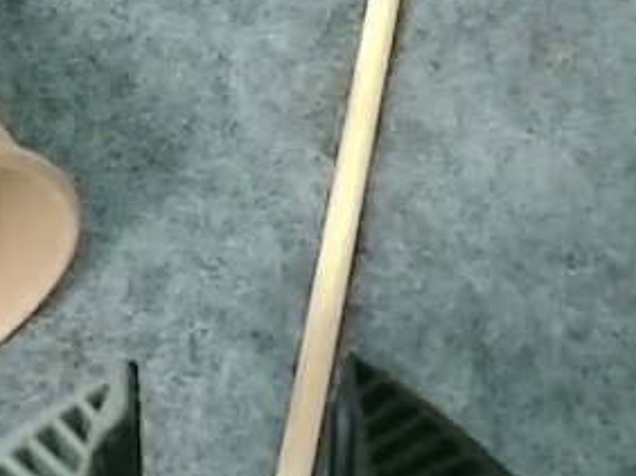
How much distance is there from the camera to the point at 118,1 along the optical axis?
0.528ft

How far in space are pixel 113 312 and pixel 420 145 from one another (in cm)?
5.3

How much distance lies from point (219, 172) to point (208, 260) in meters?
0.01

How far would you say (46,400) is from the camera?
0.15m

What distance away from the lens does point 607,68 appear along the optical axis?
16.1cm

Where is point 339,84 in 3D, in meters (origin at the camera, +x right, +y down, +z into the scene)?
(0.003, -0.024, 0.160)

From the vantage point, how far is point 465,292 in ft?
0.51

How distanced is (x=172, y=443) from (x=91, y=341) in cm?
2.0

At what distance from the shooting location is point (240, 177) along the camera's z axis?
0.16m

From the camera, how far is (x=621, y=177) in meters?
0.16

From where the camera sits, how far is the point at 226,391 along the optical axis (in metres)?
0.15

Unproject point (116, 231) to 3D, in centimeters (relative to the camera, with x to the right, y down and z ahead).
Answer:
(-3.1, -0.1, 15.6)

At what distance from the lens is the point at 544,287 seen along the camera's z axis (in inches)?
6.19

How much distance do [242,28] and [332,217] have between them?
3.4 cm

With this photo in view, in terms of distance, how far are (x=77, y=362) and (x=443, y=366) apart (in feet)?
0.18

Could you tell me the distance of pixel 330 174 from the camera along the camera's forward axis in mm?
158

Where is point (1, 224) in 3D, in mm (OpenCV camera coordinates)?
(-47, -2, 149)

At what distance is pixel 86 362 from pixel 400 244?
51mm
